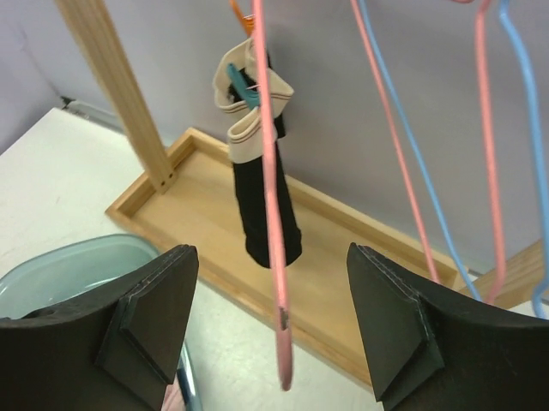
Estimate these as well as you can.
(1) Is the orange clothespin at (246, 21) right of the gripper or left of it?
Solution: Aligning the TCP with the orange clothespin at (246, 21) requires a shift to the left.
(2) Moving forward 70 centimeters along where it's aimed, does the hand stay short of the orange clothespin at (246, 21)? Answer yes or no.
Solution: no
